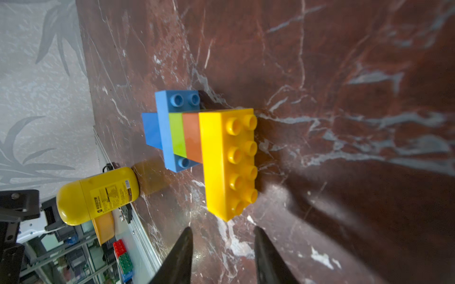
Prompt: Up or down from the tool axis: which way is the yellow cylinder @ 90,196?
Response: Down.

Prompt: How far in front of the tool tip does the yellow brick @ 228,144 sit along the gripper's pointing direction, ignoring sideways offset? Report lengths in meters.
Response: About 0.019 meters.

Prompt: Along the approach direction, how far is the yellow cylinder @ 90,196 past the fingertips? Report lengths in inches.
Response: About 5.8 inches.

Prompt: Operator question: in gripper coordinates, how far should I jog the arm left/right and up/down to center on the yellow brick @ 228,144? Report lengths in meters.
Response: Right 0.002 meters, up 0.046 meters.

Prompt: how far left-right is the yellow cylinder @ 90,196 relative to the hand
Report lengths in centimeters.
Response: Left 23.4 centimeters.

